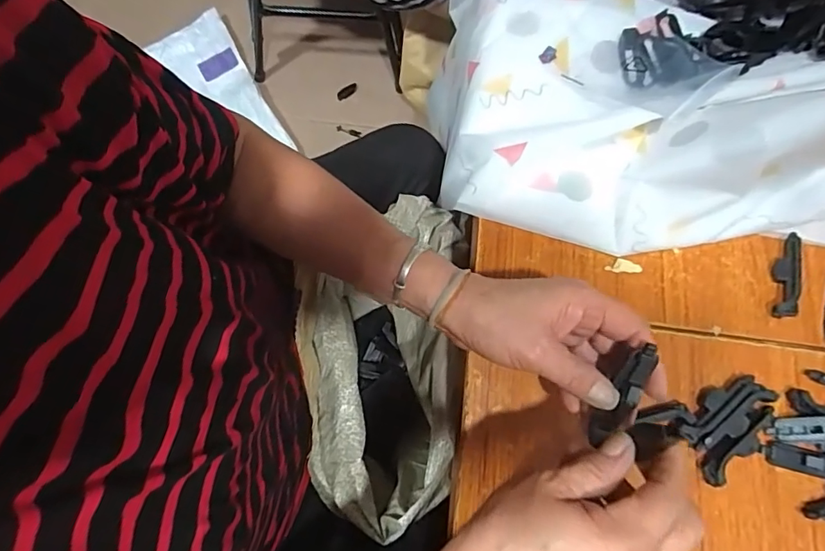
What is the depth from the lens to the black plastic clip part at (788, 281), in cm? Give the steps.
Opposite edges: (788, 235), (788, 317)
True size across the line of sight ≈ 6.9 cm
Size in the image = 317 − 235 = 82 px
Focal length ≈ 480 px
Distance from the camera = focal length × true size ÷ size in the image = 480 × 6.9 ÷ 82 = 40.4 cm
